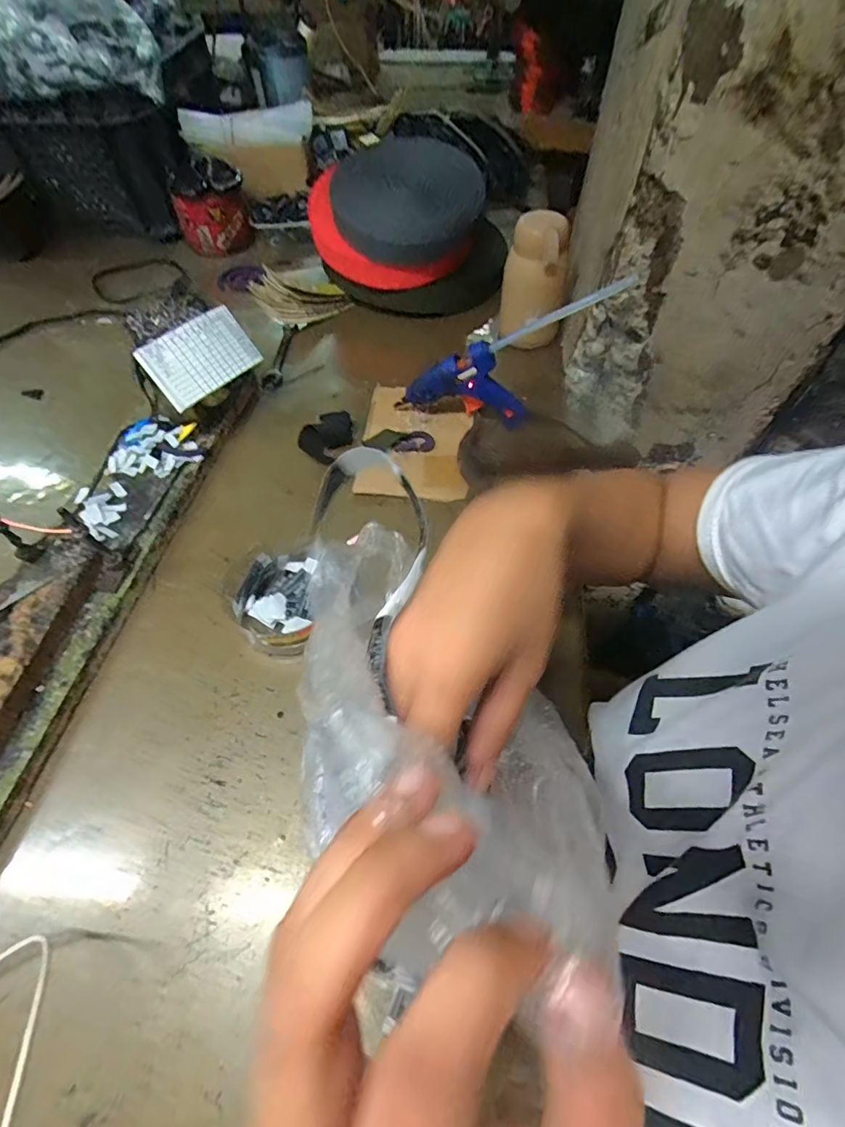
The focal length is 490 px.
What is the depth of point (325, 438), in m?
0.510
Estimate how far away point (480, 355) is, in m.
0.484
